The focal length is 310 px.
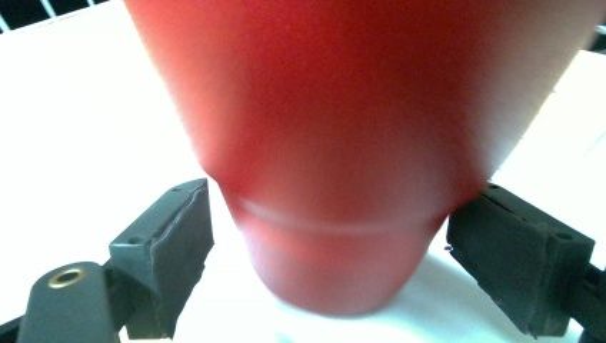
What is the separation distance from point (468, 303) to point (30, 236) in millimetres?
204

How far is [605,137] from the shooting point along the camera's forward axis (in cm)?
19.4

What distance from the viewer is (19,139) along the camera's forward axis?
20.4 cm

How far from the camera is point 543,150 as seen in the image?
0.187 meters

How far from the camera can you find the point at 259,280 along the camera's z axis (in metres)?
0.124

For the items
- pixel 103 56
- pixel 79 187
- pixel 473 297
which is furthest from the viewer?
pixel 103 56

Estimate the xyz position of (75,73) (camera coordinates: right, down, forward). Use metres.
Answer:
(-0.194, -0.083, 0.263)

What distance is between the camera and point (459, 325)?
4.39 inches

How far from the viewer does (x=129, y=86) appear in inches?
9.68

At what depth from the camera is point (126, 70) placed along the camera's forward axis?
264 mm

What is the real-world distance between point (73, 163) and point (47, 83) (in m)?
0.117

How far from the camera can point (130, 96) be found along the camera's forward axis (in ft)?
0.775

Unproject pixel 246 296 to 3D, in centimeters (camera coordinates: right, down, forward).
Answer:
(-2.2, 4.9, 12.0)

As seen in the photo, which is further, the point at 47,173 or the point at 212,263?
the point at 47,173

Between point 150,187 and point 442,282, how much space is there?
15.2cm

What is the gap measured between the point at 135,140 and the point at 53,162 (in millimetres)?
48

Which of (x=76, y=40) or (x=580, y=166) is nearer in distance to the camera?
(x=580, y=166)
